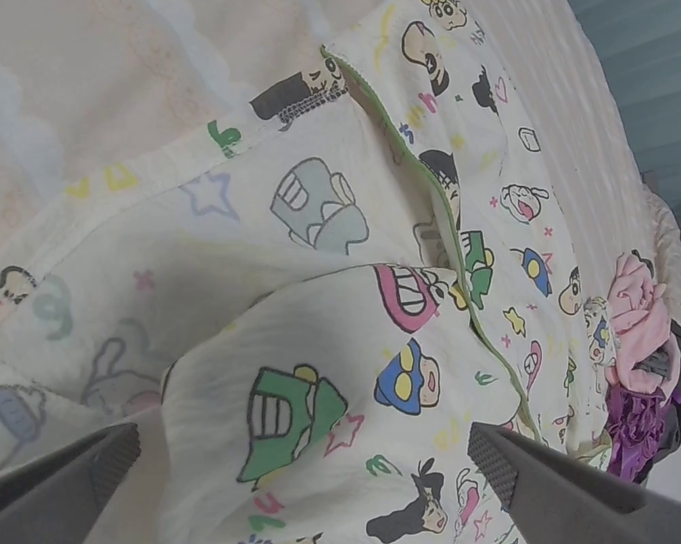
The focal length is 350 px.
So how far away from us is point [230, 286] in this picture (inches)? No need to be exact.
5 in.
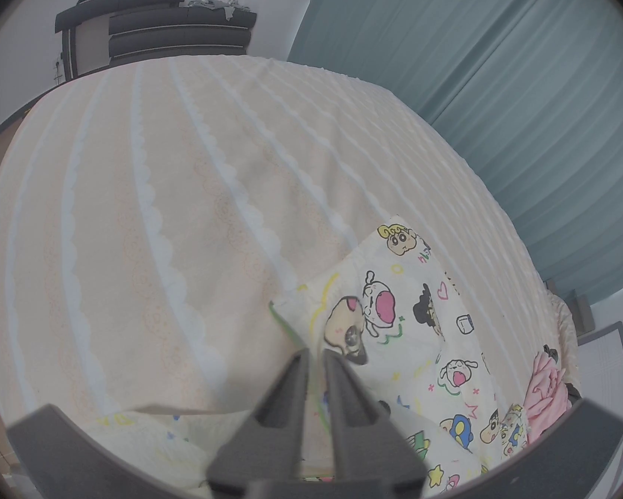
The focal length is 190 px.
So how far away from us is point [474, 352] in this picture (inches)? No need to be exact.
6 in.
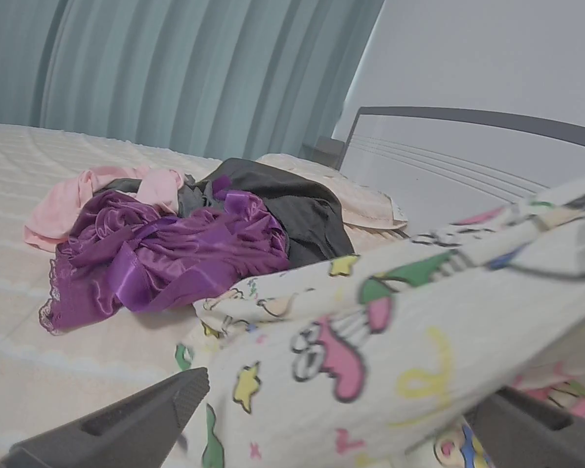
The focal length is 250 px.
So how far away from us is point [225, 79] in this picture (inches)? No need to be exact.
50 in.
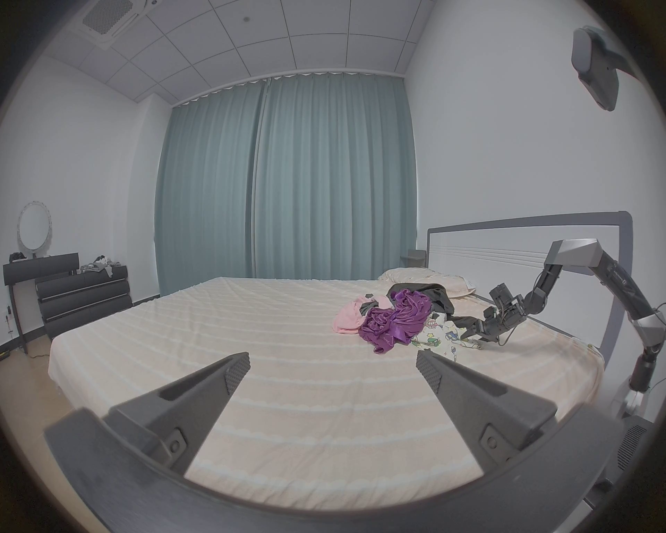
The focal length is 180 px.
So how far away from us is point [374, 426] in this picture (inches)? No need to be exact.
10 in.
